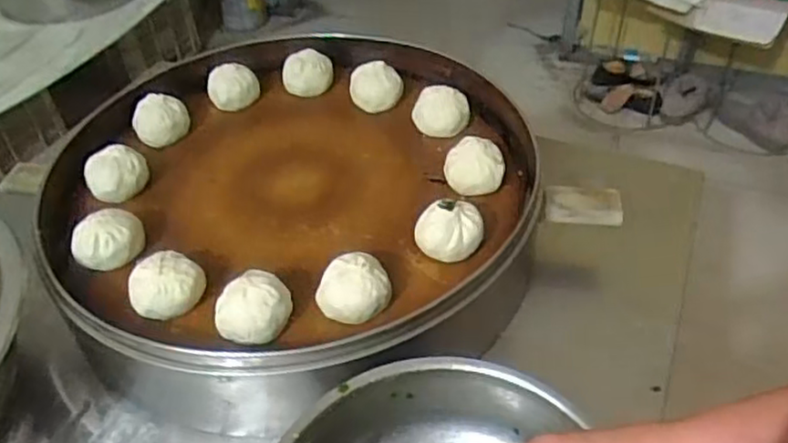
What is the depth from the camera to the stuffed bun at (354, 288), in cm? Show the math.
Opposite edges: (315, 291), (392, 291)
Actual size across the line of sight ≈ 6.4 cm
Size in the image = 392 - 315 = 77 px
Focal length ≈ 690 px
Depth = focal length * actual size / size in the image = 690 * 6.4 / 77 = 57.4 cm
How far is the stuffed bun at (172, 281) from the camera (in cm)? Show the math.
Opposite edges: (127, 284), (207, 284)
Actual size across the line of sight ≈ 6.7 cm
Size in the image = 207 - 127 = 80 px
Depth = focal length * actual size / size in the image = 690 * 6.7 / 80 = 57.8 cm
